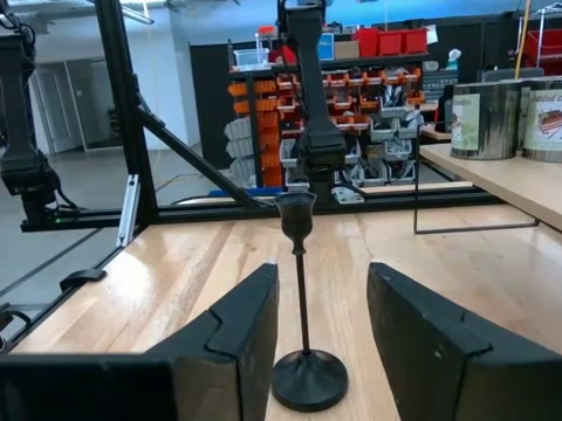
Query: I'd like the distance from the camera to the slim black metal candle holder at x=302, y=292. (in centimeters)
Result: 30.0 cm
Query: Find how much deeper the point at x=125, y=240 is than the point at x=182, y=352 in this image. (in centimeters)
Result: 63.8 cm
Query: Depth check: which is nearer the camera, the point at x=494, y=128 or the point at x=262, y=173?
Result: The point at x=494, y=128
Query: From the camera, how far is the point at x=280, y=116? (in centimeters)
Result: 245.5 cm
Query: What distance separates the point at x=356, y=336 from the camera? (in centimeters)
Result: 38.7 cm
